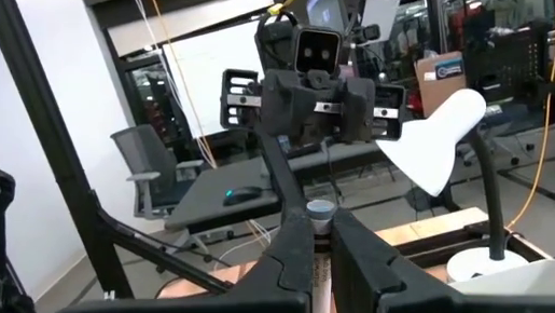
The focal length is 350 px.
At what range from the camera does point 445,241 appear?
26.79 inches

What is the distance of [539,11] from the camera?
3.416 metres

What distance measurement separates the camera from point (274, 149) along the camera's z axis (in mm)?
683

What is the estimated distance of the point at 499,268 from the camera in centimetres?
53.7

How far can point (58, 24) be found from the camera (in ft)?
9.960

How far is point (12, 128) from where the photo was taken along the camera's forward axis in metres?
2.654

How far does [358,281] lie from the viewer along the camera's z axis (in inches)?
2.68

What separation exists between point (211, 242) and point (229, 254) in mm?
362

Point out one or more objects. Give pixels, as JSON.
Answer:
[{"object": "crayon", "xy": [319, 254]}]

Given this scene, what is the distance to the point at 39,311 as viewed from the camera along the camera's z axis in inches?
104.86

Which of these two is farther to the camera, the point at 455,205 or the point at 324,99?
the point at 455,205

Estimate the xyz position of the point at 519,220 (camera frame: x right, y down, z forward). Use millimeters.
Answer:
(1563, 413, 2151)

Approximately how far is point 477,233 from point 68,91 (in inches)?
128.39

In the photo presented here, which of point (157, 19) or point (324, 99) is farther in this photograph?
point (157, 19)

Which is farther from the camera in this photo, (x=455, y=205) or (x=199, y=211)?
(x=455, y=205)

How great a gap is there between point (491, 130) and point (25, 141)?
397.6 centimetres

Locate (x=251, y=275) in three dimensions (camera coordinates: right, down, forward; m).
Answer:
(-0.005, 0.022, 0.065)

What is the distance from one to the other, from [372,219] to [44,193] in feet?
8.637
